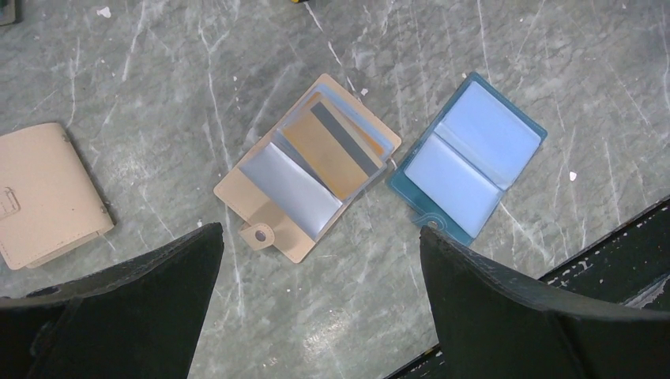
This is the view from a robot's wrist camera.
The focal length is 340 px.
State whether the card holder at (468, 157) appears left or right of the gripper.
Answer: Right.
